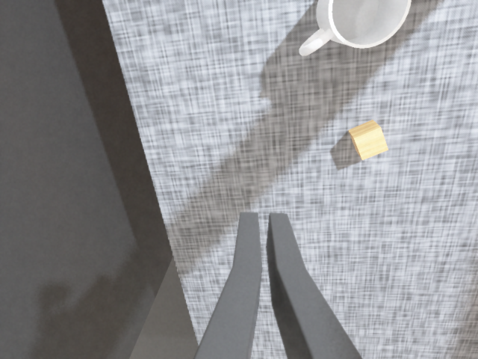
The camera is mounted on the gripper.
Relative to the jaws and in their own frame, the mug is 13.2 centimetres right, 6.0 centimetres up and 33.1 centimetres forward.
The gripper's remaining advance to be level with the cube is 29.3 centimetres.
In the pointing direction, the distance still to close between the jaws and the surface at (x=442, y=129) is 31.9 centimetres.
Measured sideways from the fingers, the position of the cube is 16.2 centimetres right.
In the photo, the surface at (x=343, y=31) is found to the right of the gripper.
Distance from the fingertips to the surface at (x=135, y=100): 39.8 centimetres.
